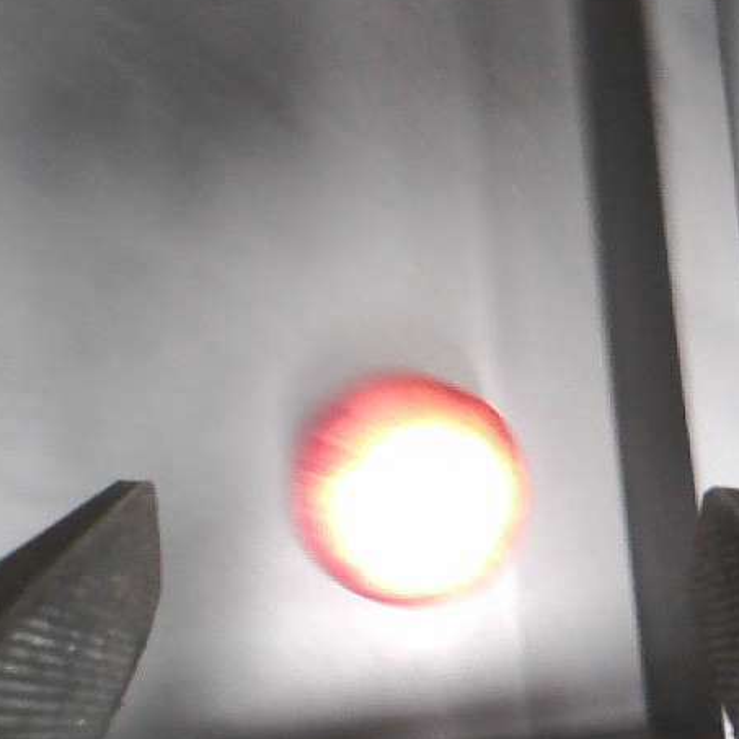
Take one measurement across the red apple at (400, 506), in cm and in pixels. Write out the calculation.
Actual size ~ 7.1 cm
Endpoints: (358, 592), (460, 389)
Apparent size = sqrt((460 - 358)**2 + (592 - 389)**2) = 227 px
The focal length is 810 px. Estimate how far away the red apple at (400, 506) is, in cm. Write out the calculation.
Depth = focal length * actual size / apparent size = 810 * 7.1 / 227 = 25.3 cm
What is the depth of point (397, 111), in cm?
32.2
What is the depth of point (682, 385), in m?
0.266
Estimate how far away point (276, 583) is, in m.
0.311
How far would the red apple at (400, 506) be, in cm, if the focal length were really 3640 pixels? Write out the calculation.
Depth = focal length * actual size / apparent size = 3640 * 7.1 / 227 = 113.9 cm
